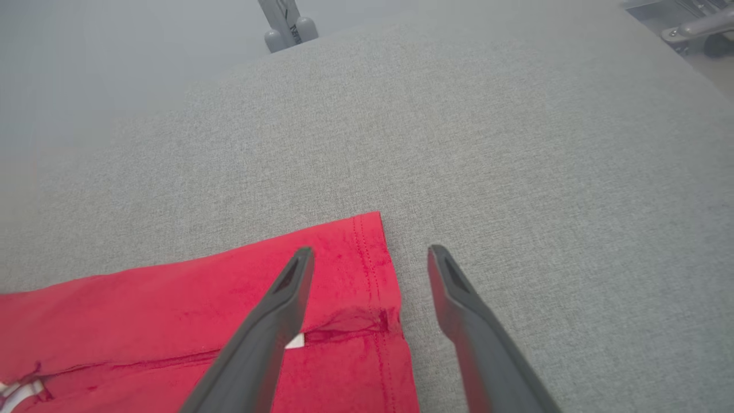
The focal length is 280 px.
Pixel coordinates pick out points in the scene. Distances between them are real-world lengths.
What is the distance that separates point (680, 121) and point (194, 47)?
798 mm

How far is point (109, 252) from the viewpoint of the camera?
0.237 metres

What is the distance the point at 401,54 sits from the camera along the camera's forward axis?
293 millimetres

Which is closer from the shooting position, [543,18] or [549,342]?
[549,342]

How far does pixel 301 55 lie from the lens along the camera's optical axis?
0.336 m

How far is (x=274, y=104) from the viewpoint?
11.34 inches

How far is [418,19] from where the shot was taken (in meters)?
0.323

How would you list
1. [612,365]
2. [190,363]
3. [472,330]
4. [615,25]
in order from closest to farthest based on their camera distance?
[472,330] → [612,365] → [190,363] → [615,25]

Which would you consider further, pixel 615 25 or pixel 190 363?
pixel 615 25

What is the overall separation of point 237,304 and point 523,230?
0.189m

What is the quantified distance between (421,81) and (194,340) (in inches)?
10.59

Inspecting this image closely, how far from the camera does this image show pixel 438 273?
3.61 inches

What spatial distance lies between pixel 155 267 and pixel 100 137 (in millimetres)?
254

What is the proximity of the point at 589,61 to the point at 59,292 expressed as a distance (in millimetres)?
465

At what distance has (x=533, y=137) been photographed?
214 mm

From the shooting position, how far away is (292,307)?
8.0cm

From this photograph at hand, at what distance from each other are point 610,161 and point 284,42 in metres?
0.673

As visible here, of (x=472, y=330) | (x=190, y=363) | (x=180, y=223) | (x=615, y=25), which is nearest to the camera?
(x=472, y=330)

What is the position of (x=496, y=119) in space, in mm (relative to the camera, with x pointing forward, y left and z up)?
(227, -104, 70)

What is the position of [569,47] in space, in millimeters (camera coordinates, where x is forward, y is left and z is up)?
(254, -186, 145)

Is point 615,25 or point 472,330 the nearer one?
point 472,330

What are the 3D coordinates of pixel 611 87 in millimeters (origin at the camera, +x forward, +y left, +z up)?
(225, -199, 97)

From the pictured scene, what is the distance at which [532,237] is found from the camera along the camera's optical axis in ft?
0.596
